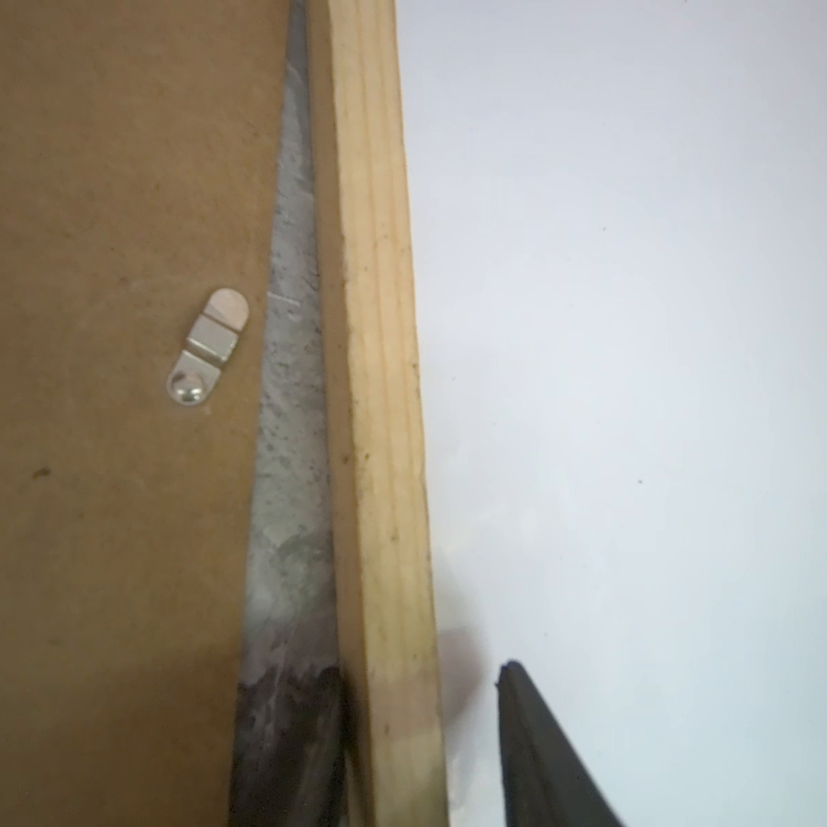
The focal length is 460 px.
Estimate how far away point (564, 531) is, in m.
0.118
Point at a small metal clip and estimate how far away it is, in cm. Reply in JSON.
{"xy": [212, 337], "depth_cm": 9.3}
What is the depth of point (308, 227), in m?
0.103
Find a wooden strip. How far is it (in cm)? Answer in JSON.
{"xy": [373, 406], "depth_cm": 8.3}
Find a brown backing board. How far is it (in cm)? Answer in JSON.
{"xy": [24, 159], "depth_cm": 8.3}
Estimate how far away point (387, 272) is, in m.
0.087
